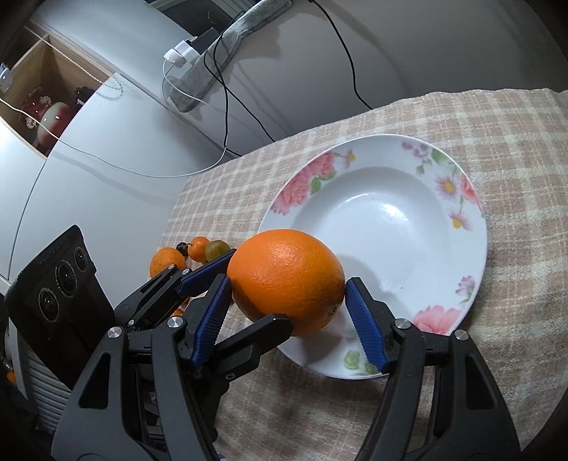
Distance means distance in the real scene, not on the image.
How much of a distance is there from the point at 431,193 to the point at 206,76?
486 millimetres

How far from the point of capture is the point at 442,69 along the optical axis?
0.736 feet

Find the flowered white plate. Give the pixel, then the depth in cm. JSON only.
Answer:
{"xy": [458, 177], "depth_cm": 10.4}

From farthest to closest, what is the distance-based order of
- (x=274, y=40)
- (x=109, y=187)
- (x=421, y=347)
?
(x=109, y=187) > (x=274, y=40) > (x=421, y=347)

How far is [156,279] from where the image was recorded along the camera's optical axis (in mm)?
160

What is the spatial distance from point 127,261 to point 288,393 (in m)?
0.49

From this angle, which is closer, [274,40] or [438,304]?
[438,304]

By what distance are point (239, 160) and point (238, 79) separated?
7.79 inches

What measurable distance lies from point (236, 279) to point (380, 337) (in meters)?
0.08

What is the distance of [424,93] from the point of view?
0.29 metres

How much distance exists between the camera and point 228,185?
360 mm

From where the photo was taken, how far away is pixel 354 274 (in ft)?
0.51

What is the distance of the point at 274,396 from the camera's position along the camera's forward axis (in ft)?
0.46

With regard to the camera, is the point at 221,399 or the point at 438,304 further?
the point at 221,399

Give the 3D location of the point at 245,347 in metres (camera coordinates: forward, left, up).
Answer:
(0.087, 0.019, -0.056)

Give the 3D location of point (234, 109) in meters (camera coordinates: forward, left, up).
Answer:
(0.476, 0.127, 0.284)

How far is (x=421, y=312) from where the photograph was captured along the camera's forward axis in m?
0.10

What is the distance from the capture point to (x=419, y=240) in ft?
0.43
